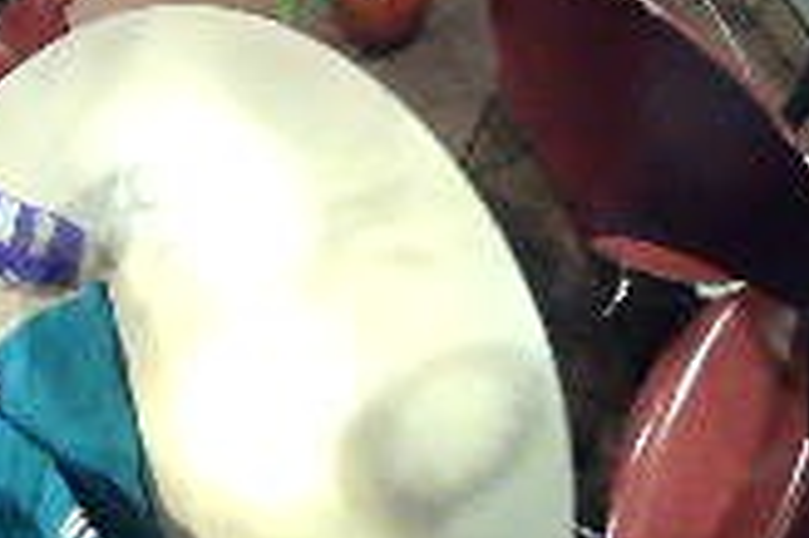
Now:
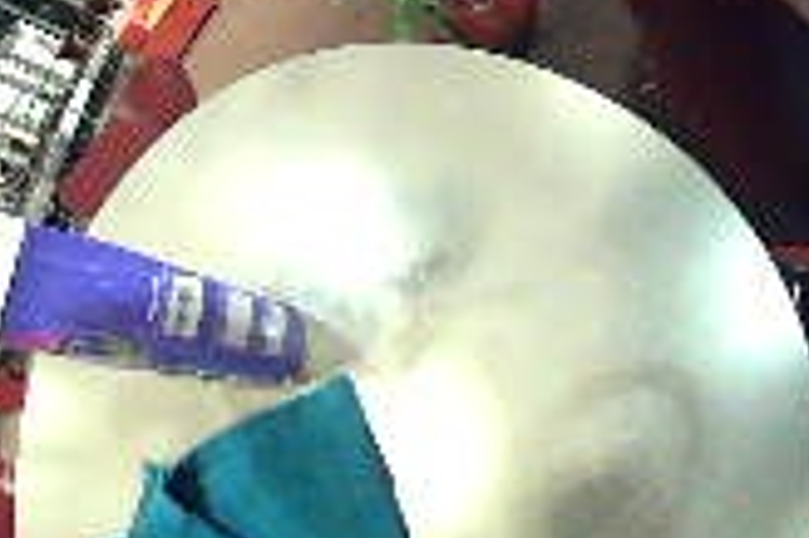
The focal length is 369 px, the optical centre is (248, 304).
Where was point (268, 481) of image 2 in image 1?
[39, 371]
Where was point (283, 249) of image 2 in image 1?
[79, 176]
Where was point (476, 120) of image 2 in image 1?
[240, 77]
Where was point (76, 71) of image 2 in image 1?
out of view
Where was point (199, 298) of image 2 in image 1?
out of view
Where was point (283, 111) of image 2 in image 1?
[110, 56]
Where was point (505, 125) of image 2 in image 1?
[260, 82]
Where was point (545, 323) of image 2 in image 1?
[244, 239]
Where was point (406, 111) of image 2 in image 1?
[194, 65]
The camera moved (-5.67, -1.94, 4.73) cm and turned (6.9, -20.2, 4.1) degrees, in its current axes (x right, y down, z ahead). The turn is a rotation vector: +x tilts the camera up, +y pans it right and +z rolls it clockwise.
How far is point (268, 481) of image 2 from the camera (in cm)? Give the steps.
Match in image 1: (39, 371)
Lens distortion: too large to triangulate
Depth ≈ 18.4 cm
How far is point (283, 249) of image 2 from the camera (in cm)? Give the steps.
Match in image 1: (79, 176)
Lens distortion: too large to triangulate
Depth ≈ 23.7 cm
